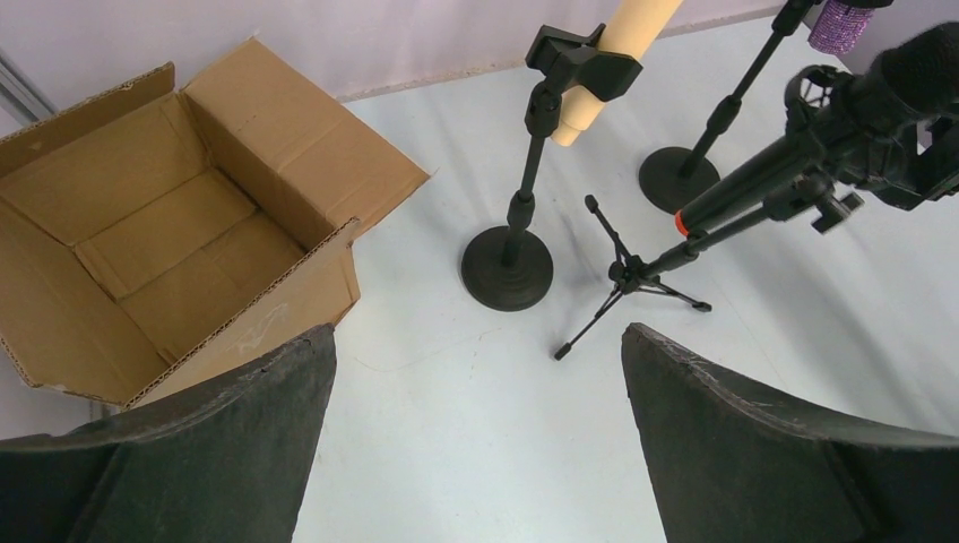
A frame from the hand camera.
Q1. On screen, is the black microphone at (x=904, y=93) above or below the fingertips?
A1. The black microphone at (x=904, y=93) appears above the fingertips in the 2D image.

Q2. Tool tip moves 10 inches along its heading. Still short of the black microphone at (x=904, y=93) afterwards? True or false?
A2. False

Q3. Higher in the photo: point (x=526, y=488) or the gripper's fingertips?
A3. In the photo, the gripper's fingertips appear higher than point (x=526, y=488).

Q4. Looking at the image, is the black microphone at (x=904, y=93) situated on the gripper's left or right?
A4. The black microphone at (x=904, y=93)? right.

